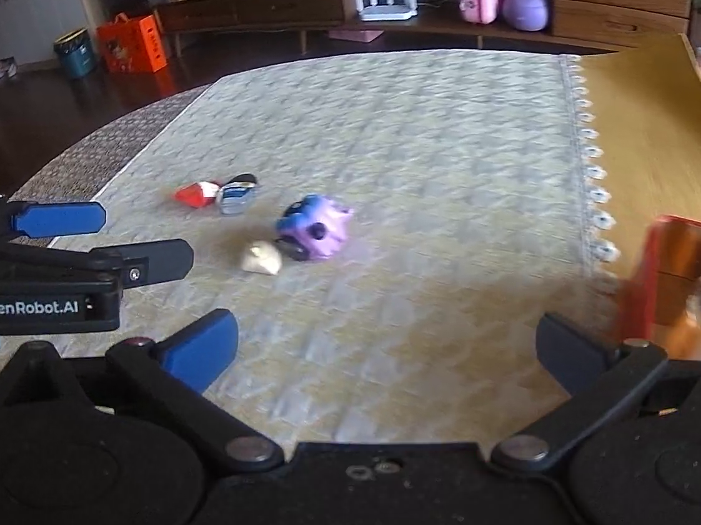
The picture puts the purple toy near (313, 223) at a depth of 1.1 ft.
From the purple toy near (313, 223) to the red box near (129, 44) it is 8.0 ft.
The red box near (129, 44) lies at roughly 7.0 ft from the camera.
